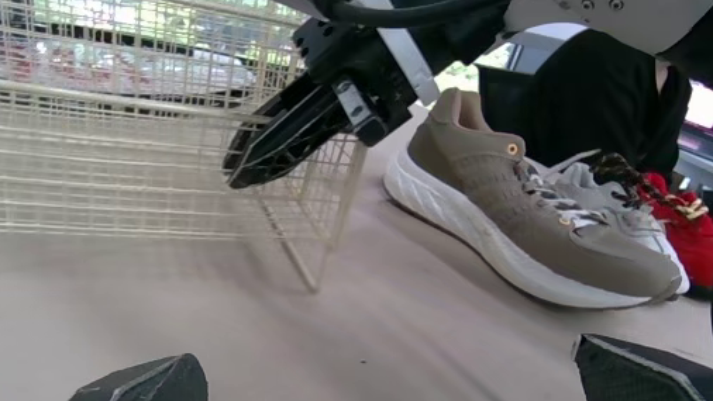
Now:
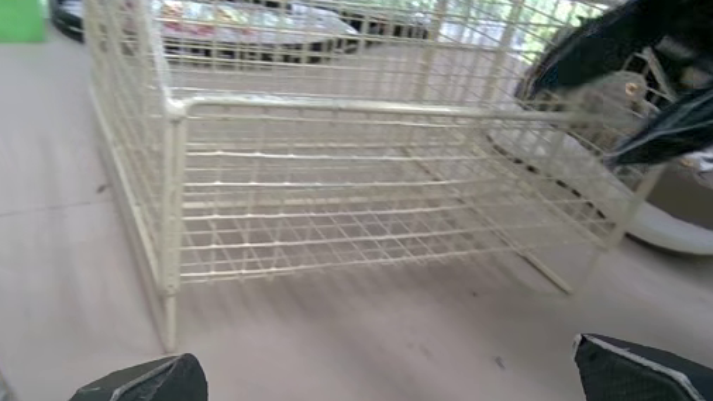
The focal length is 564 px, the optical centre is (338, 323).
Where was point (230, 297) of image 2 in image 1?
hidden
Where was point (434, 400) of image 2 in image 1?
out of view
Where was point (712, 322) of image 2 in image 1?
hidden
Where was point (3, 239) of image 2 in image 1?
out of view
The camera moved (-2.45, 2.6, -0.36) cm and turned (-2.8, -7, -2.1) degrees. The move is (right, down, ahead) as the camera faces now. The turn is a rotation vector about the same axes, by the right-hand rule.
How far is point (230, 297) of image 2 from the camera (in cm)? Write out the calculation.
Same point in image 1: hidden, so can't triangulate
Depth: about 25.8 cm
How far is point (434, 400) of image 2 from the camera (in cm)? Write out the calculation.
Same point in image 1: out of view, so can't triangulate
Depth: about 22.6 cm
